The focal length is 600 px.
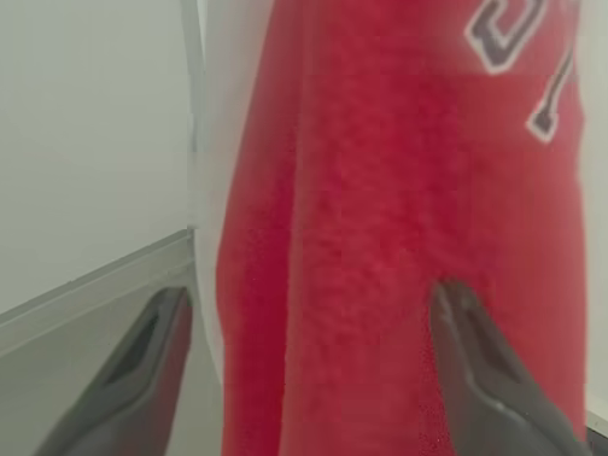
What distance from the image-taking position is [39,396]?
2.535 feet

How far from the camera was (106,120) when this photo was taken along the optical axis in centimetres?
80.6

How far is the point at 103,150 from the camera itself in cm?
81.7

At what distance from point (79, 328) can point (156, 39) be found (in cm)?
43.7

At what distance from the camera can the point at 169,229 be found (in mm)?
951

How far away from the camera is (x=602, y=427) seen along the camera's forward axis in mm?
646

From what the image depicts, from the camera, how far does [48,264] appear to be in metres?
0.821

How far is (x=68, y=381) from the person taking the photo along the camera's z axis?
2.625 feet

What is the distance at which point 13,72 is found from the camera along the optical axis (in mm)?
698

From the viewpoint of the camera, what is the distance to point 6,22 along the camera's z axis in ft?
2.205

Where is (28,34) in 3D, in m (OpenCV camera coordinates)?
(-0.320, -0.224, 0.692)

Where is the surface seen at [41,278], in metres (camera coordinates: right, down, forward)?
(-0.365, 0.070, 0.820)

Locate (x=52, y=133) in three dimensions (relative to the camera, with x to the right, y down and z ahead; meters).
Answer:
(-0.320, -0.120, 0.757)
